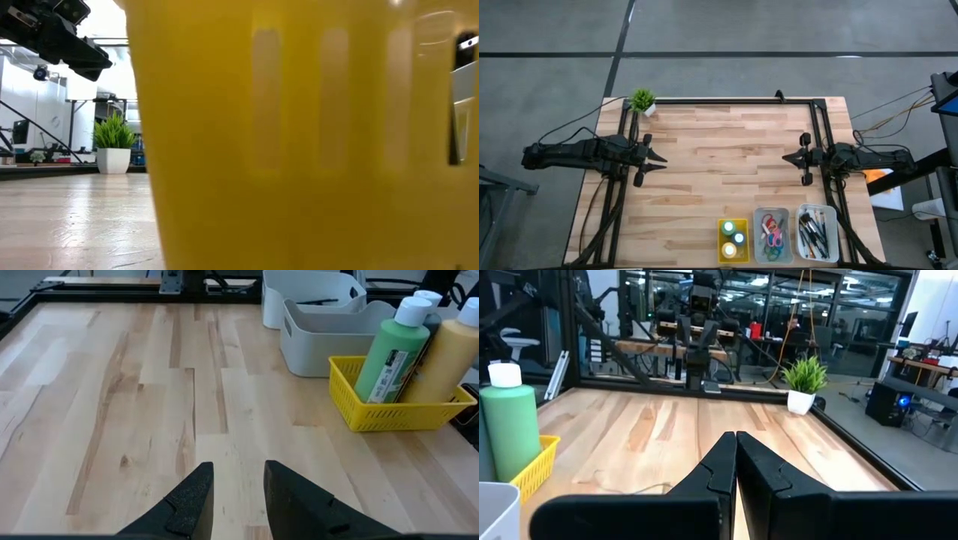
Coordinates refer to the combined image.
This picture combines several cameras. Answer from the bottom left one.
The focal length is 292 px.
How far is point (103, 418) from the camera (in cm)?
39.9
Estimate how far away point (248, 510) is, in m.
0.295
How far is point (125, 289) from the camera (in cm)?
72.5
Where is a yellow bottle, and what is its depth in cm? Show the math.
Location: (449, 352)
Edges: (432, 341), (469, 366)
Span in pixels = sqrt((469 - 432)**2 + (366 - 341)**2) = 45 px
Physical span ~ 4.9 cm
Depth = focal length * physical span / span in pixels = 292 * 4.9 / 45 = 31.8 cm
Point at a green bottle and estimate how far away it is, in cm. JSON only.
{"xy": [390, 352], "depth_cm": 31.4}
